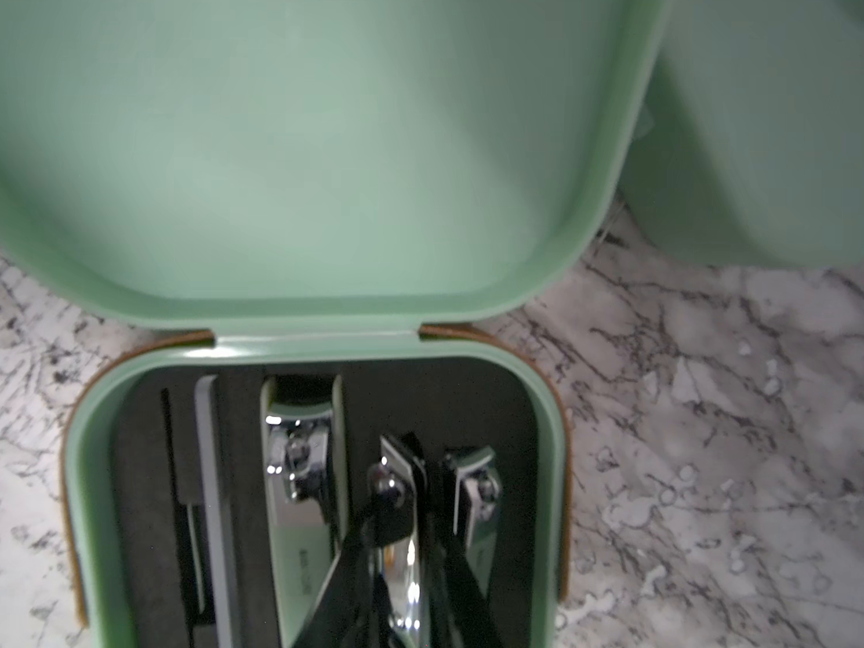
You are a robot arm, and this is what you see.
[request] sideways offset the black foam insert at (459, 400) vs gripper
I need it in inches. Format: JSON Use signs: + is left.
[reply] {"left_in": -0.5}
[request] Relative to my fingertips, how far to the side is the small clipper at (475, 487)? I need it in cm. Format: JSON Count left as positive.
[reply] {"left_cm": -1.6}
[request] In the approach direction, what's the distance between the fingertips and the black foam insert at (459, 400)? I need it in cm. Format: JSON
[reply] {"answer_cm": 1.2}
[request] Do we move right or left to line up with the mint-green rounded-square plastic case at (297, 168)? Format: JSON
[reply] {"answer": "left"}
